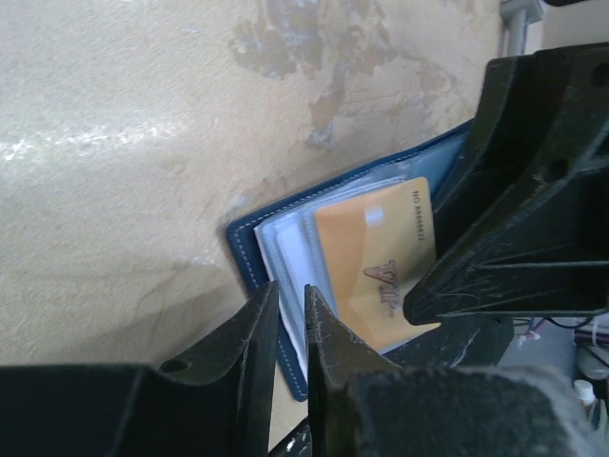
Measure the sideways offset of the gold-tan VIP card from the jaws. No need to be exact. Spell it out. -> right: four centimetres
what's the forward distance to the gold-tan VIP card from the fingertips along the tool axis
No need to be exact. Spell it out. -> three centimetres
